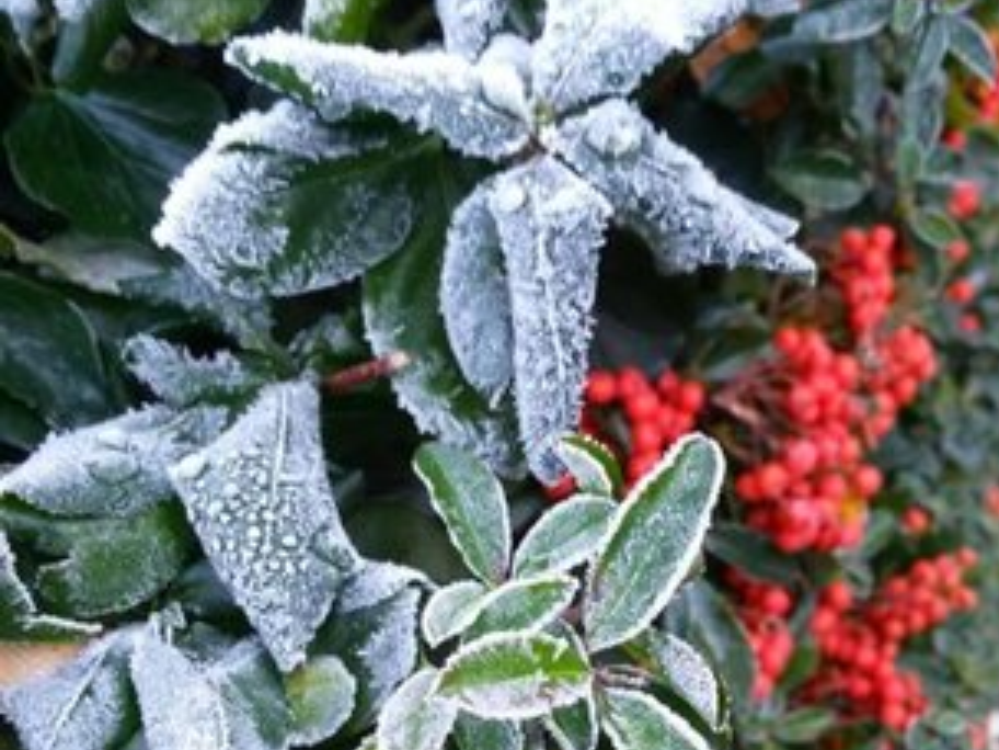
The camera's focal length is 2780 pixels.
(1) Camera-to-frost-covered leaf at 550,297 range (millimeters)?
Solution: Close to 394 millimetres.
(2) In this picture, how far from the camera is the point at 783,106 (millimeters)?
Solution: 570 millimetres, roughly.
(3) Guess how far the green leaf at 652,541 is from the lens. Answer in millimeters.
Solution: 378 millimetres from the camera.
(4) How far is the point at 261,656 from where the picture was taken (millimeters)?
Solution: About 391 millimetres from the camera.
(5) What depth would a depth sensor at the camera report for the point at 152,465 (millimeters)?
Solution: The camera is 396 millimetres from the point at 152,465.
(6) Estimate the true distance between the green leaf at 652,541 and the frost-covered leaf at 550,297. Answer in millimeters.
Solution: approx 41 millimetres
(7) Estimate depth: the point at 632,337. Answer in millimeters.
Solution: Roughly 520 millimetres.
